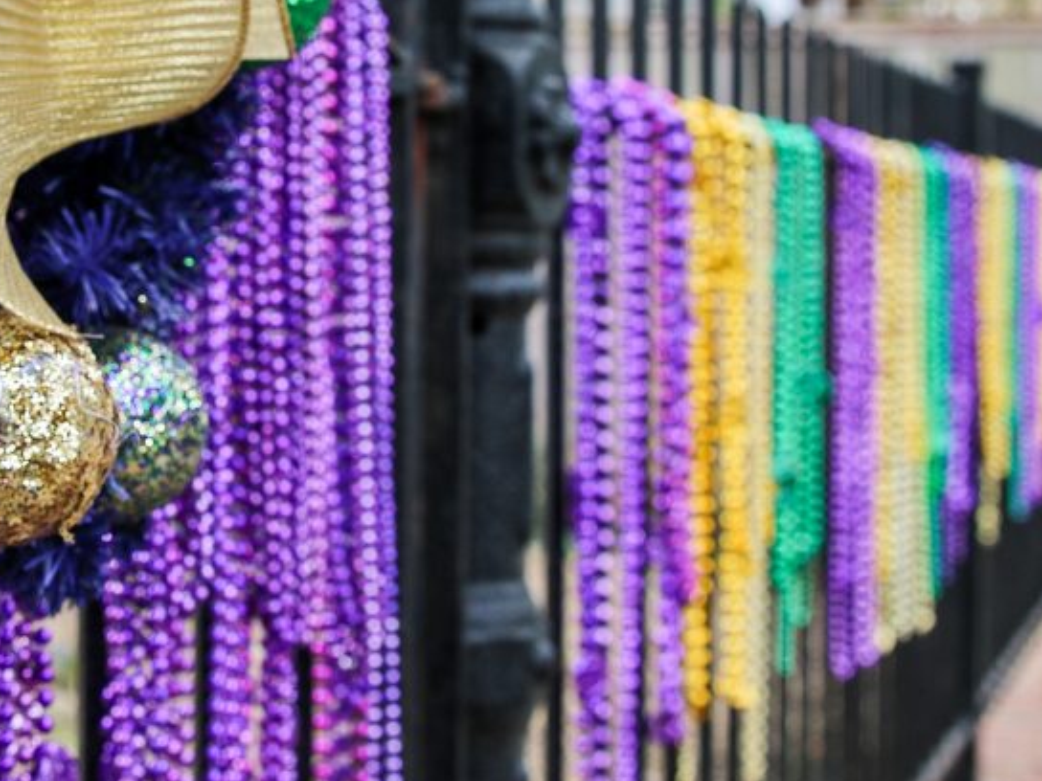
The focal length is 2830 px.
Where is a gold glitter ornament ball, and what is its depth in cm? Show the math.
Position in the image: (10, 433)
Opposite edges: (0, 550), (16, 316)
Apparent span = sqrt((16 - 0)^2 + (550 - 316)^2) = 235 px
True span: about 7.6 cm
Distance from the camera = focal length * true span / apparent span = 2830 * 7.6 / 235 = 91.5 cm
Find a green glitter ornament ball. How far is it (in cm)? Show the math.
Position in the image: (152, 425)
Opposite edges: (150, 335), (154, 512)
Apparent span = sqrt((154 - 150)^2 + (512 - 335)^2) = 177 px
True span: about 6.1 cm
Distance from the camera = focal length * true span / apparent span = 2830 * 6.1 / 177 = 97.5 cm
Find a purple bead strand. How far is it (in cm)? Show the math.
Position in the image: (853, 404)
Opposite edges: (853, 131), (853, 676)
Apparent span = 676 - 131 = 545 px
True span: about 36.9 cm
Distance from the camera = focal length * true span / apparent span = 2830 * 36.9 / 545 = 191.6 cm
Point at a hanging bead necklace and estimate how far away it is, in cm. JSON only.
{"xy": [755, 450], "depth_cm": 167.3}
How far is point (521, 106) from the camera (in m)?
1.313
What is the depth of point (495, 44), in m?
1.325
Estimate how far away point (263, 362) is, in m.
1.141
